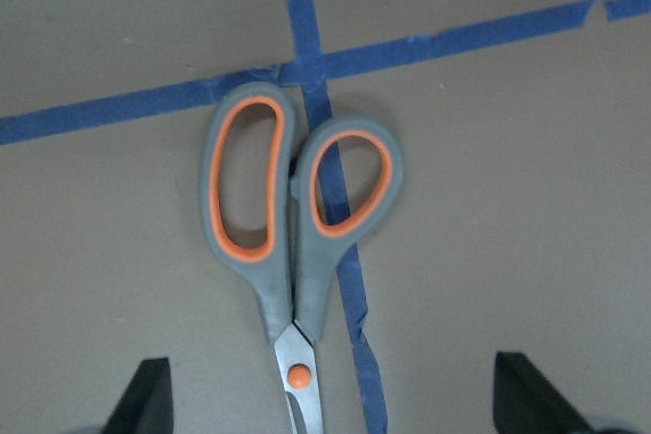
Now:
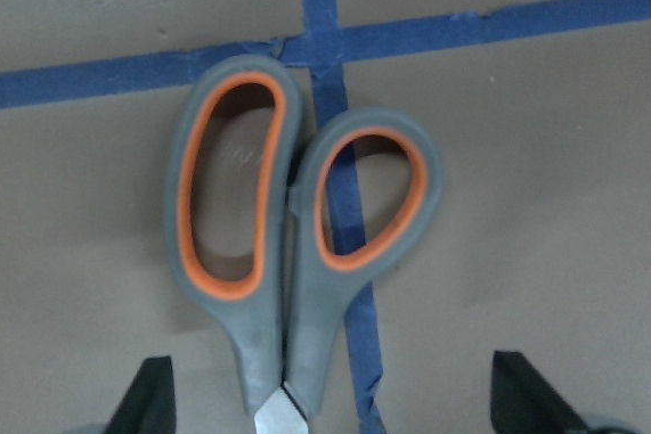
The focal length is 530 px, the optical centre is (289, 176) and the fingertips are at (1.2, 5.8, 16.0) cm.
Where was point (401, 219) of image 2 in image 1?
[375, 197]
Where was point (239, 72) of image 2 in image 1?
[249, 97]
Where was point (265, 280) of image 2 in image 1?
[276, 247]
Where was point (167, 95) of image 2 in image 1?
[196, 113]
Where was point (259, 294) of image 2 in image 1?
[272, 257]
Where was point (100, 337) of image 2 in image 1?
[158, 294]
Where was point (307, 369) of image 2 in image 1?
[310, 309]
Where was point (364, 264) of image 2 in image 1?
[349, 231]
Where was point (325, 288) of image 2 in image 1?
[321, 251]
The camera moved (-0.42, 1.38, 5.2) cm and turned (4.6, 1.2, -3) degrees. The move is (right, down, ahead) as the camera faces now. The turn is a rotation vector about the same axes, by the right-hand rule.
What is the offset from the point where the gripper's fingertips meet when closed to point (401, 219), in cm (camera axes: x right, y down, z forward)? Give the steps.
Match in image 1: (375, 197)
Lens distortion: small
With the camera's turn undone = (375, 197) rotated by (-4.6, -1.2, 3) degrees = (362, 244)
Disparity in x = 362 - 401 = -39 px
Pixels from centre = 362 - 289 = 73 px
Depth = (focal length * move right - pixels from centre * move ahead) / disparity = (530 * (-0.42) - 73 * 5.2) / (-39) = (-222.6 - 379.6) / (-39) = -602.2 / (-39) = 15.4 cm
Right of the camera = (x - centre x) * depth / focal length = (401 - 289) * 15.4 / 530 = 3.3 cm
Down from the camera = (y - centre y) * depth / focal length = (219 - 176) * 15.4 / 530 = 1.2 cm
From the fingertips = (right, down, depth) - fingertips = (3.3, 1.2, 15.4) - (1.2, 5.8, 16.0) = (2.1, -4.6, -0.6) cm
If I closed now, would that point be between the fingertips? no
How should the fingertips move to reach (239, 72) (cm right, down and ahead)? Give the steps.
Match in image 1: (249, 97)
Lens distortion: small
With the camera's turn undone = (249, 97) rotated by (-4.6, -1.2, 3) degrees = (241, 138)
Disparity in y = 138 - 72 = 66 px
Pixels from centre = 138 - 176 = -38 px
Depth = (focal length * move down - pixels from centre * move ahead) / disparity = (530 * 1.38 - (-38) * 5.2) / 66 = (731.4 - (-197.6)) / 66 = 929 / 66 = 14.1 cm
Right of the camera = (x - centre x) * depth / focal length = (239 - 289) * 14.1 / 530 = -1.3 cm
Down from the camera = (y - centre y) * depth / focal length = (72 - 176) * 14.1 / 530 = -2.8 cm
From the fingertips = (right, down, depth) - fingertips = (-1.3, -2.8, 14.1) - (1.2, 5.8, 16.0) = (-2.5, -8.6, -1.9) cm
If I closed now, would that point be between the fingertips? no
